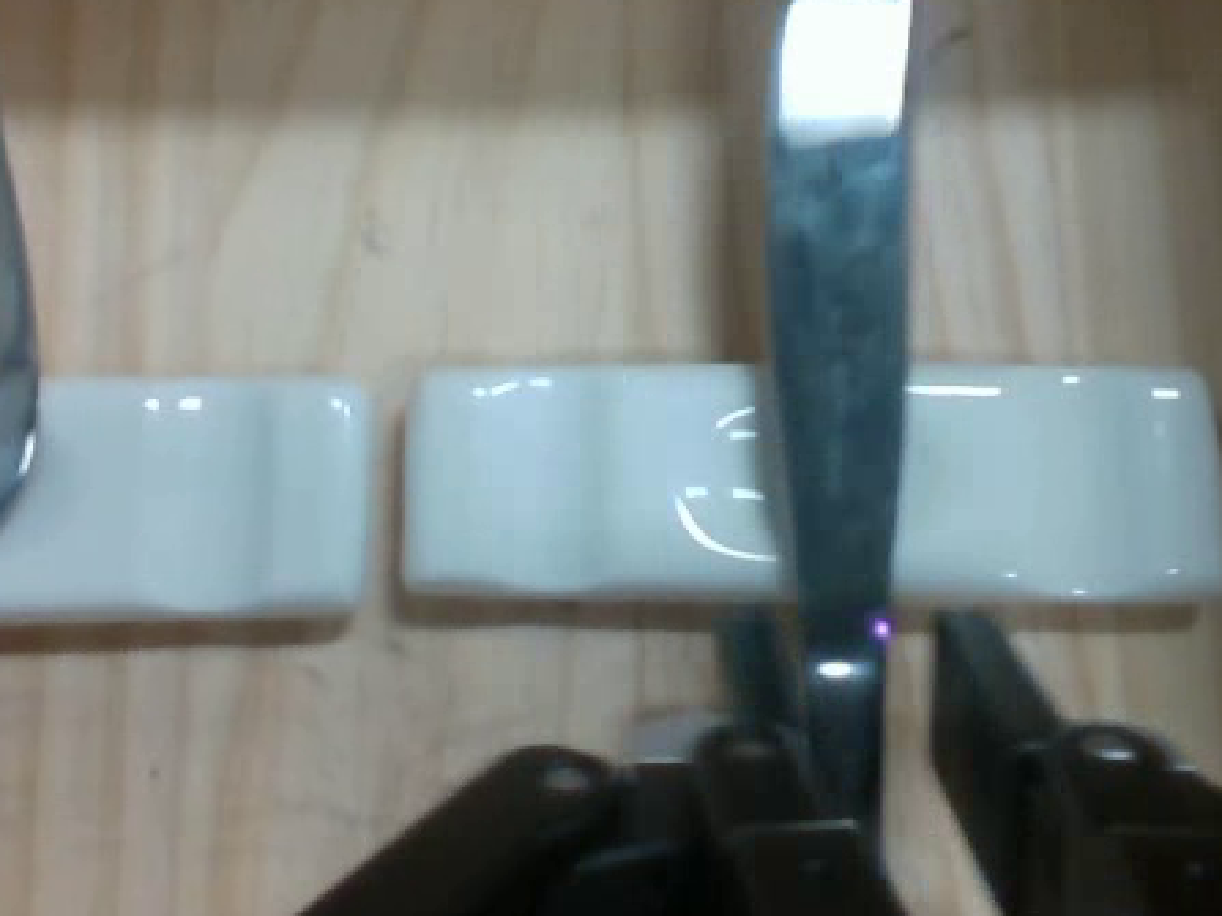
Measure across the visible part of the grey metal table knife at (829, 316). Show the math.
True size ≈ 1.8 cm
Endpoints: (771, 313), (905, 322)
Apparent size = √((905 - 771)² + (322 - 313)²) = 134 px
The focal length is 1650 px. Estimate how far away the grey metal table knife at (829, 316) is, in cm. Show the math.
Distance from the camera = focal length · true size / apparent size = 1650 · 1.8 / 134 = 22.2 cm
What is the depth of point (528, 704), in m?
0.232
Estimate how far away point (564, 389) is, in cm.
23.3
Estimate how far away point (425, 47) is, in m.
0.257
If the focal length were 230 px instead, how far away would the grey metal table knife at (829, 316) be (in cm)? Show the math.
Distance from the camera = focal length · true size / apparent size = 230 · 1.8 / 134 = 3.1 cm
